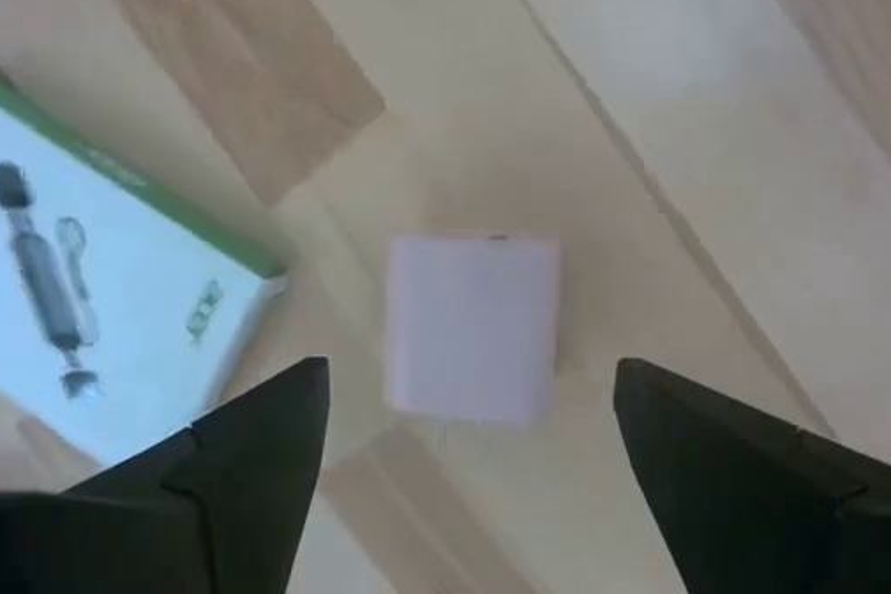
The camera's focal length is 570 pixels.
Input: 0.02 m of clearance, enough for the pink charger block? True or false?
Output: False
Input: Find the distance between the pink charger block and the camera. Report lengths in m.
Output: 0.14 m
